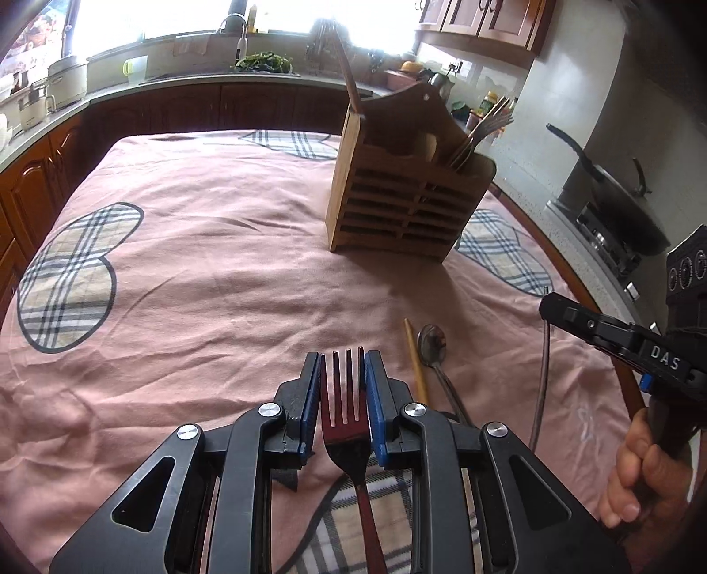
**Could you estimate how far point (198, 93) is from the camera?
A: 550 mm B: 856 mm**
B

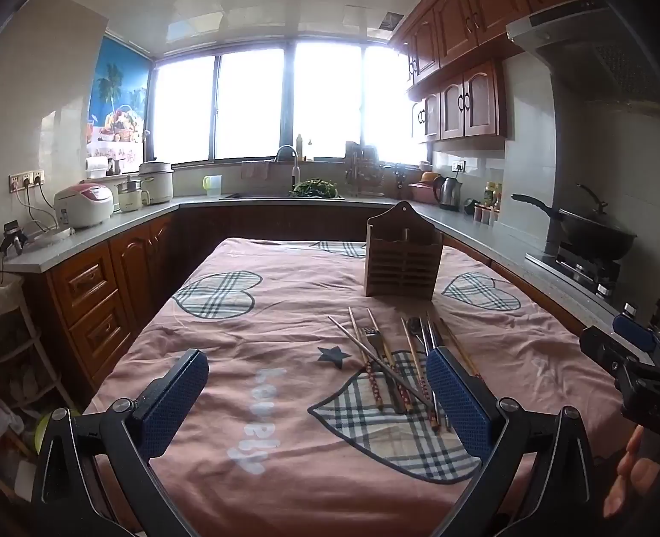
**Could you estimate how far point (522, 179) is from the camera?
A: 880 mm B: 8657 mm C: 1886 mm D: 4041 mm**
A

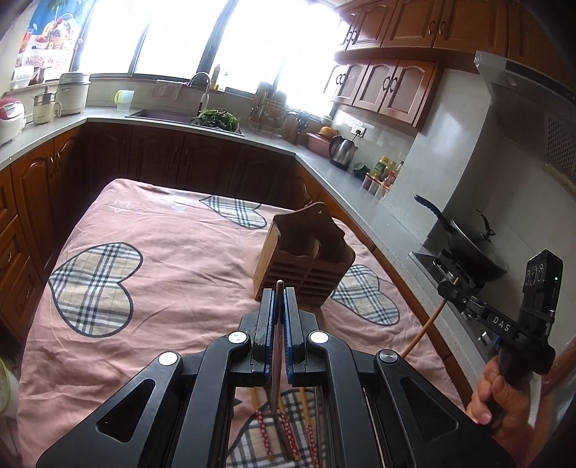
**Could you estimate how far point (264, 342) is from the camera?
A: 74 mm B: 146 mm**
A

